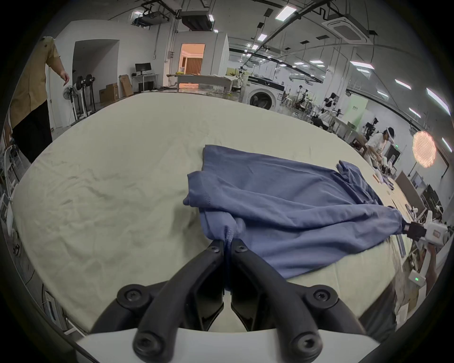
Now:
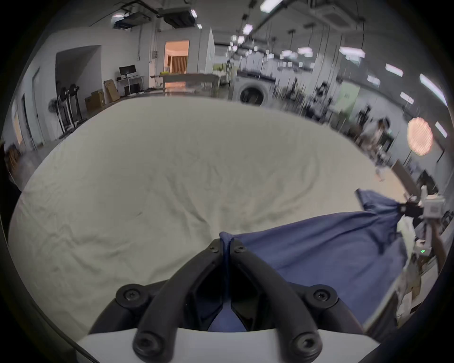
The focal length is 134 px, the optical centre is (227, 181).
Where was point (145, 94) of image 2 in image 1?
[158, 92]
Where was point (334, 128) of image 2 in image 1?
[341, 138]
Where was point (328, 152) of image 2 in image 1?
[324, 149]
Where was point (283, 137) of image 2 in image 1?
[282, 132]
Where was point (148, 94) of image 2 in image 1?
[161, 92]
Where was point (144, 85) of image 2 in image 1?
[157, 84]
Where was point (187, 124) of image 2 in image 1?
[200, 114]
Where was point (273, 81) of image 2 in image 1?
[282, 88]
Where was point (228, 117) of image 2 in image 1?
[235, 113]
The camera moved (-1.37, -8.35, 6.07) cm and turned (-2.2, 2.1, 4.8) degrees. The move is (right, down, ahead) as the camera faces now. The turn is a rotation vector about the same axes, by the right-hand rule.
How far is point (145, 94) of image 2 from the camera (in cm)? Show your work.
Match in image 1: (158, 92)
Lens distortion: too large to triangulate
Depth ≈ 367.5 cm
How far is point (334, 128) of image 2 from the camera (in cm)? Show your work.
Match in image 1: (341, 138)
Lens distortion: too large to triangulate
Depth ≈ 424.6 cm
